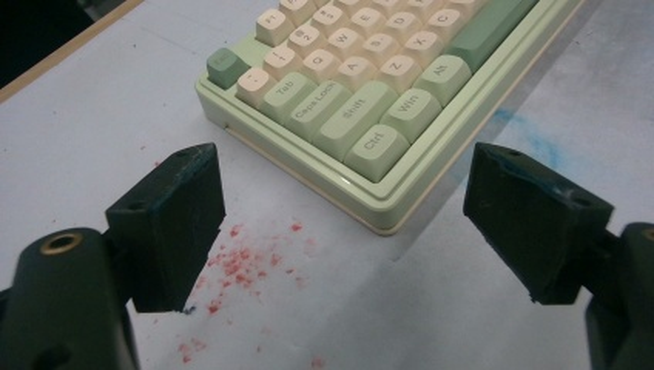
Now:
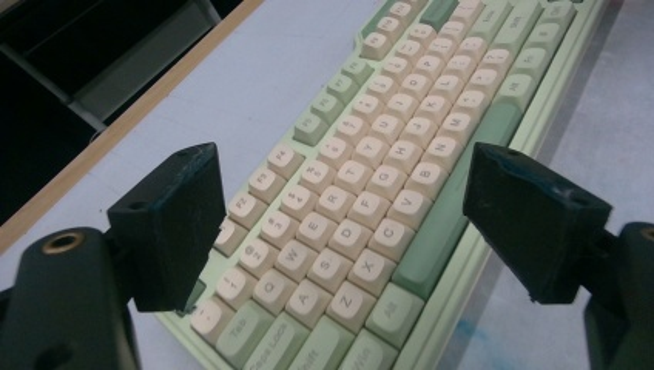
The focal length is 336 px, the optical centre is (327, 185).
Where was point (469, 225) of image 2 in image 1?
[524, 20]
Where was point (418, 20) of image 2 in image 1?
out of view
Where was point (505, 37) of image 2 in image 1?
out of view
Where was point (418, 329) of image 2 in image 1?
[464, 91]
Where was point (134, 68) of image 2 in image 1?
out of view
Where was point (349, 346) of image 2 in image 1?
[395, 101]
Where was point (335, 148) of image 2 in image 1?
out of view
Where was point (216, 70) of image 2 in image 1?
out of view
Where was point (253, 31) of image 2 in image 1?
out of view
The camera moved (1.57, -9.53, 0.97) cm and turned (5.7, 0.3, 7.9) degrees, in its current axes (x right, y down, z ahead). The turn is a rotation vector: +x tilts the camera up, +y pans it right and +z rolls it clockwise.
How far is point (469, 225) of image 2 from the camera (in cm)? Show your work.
In image 1: (524, 20)
Lens distortion: small
With the camera's turn undone = (524, 20) rotated by (-5.7, -0.3, -7.9) degrees = (492, 36)
Disparity in y = 36 − 225 = -189 px
Pixels from centre = 36 − 185 = -149 px
Depth = (focal length × move down − pixels from centre × move ahead) ÷ disparity = (336 × (-9.53) − (-149) × 0.97) ÷ (-189) = (-3202.08 − (-144.53)) ÷ (-189) = -3057.55 ÷ (-189) = 16.2 cm
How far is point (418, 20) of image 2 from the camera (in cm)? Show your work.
In image 1: out of view, so can't triangulate
Depth ≈ 24.8 cm
